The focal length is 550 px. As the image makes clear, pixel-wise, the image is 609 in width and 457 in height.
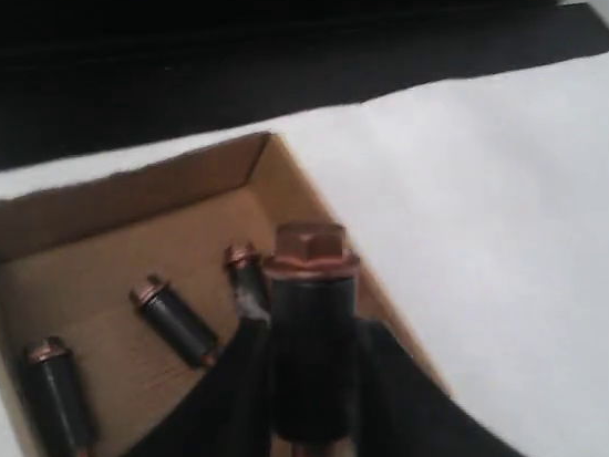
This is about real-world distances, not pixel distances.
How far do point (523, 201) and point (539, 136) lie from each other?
0.091m

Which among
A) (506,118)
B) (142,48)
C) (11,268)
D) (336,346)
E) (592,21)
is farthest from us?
(592,21)

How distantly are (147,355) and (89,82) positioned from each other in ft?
0.606

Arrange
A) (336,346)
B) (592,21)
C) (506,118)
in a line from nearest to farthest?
1. (336,346)
2. (506,118)
3. (592,21)

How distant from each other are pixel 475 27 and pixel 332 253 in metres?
0.539

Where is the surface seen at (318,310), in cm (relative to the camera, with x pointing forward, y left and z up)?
(10.4, -0.3, -1.5)

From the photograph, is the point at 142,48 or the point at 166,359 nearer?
the point at 166,359

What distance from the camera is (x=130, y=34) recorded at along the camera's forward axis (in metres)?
0.392

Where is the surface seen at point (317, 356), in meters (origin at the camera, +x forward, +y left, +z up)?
(0.105, -0.002, -0.024)

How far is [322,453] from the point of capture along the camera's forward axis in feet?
0.354

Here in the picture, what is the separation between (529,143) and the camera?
1.567 feet

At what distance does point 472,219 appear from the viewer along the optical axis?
40.2 cm

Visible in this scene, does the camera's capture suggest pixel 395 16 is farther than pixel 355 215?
Yes

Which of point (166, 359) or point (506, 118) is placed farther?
point (506, 118)

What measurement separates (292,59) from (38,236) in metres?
0.251

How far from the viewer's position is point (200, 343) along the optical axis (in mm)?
273

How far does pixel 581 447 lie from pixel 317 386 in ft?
0.972

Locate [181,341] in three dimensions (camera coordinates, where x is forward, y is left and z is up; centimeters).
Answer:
(27.2, 6.1, -5.5)

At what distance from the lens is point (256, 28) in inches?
17.51

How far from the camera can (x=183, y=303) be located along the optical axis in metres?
0.282

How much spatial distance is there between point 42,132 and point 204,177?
0.097 metres

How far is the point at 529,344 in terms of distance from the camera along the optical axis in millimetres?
359

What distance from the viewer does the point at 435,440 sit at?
0.073 metres
